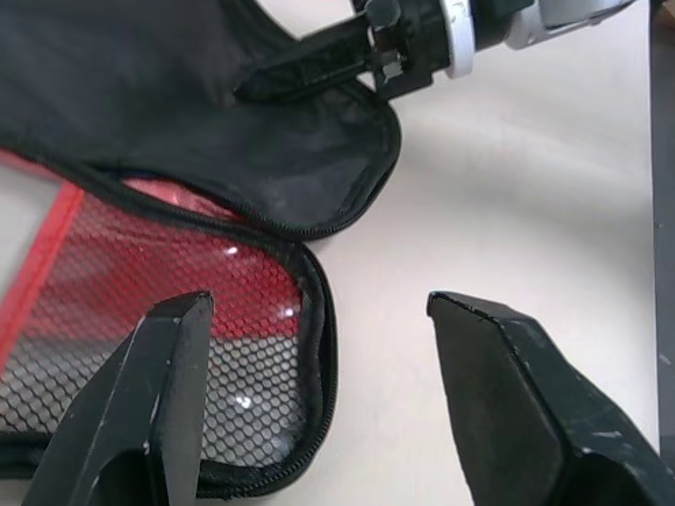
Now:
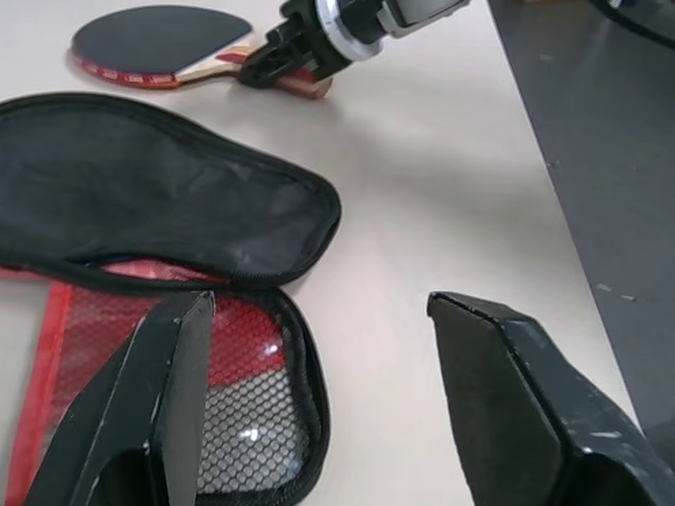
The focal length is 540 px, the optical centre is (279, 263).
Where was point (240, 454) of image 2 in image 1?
[225, 420]
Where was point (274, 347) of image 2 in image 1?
[289, 311]
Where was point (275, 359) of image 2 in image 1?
[288, 325]
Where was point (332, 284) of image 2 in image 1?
[368, 256]
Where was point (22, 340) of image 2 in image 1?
[15, 236]
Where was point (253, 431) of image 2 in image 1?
[246, 399]
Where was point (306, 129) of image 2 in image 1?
hidden
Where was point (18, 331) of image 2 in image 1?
[13, 224]
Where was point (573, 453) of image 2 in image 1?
on the gripper
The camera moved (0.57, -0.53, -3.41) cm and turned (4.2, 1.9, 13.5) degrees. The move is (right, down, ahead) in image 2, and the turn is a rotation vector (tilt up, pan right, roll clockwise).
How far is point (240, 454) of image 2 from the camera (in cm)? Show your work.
In image 1: (225, 420)
Lens distortion: small
With the camera's turn undone = (225, 420) rotated by (-4.2, -1.9, -13.5) degrees = (249, 475)
Shift in y = 475 − 454 = 21 px
Pixels from centre = 475 − 263 = 212 px
Depth = (focal length × move down − pixels from centre × move ahead) / shift = (540 × (-0.53) − 212 × (-3.41)) / 21 = (-286.2 − (-722.92)) / 21 = 436.72 / 21 = 20.8 cm
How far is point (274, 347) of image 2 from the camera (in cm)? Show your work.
In image 1: (289, 311)
Lens distortion: small
With the camera's turn undone = (289, 311) rotated by (-4.2, -1.9, -13.5) degrees = (287, 349)
Shift in x = 287 − 274 = 13 px
Pixels from centre = 287 − 279 = 8 px
Depth = (focal length × move right − pixels from centre × move ahead) / shift = (540 × 0.57 − 8 × (-3.41)) / 13 = (307.8 − (-27.28)) / 13 = 335.08 / 13 = 25.8 cm
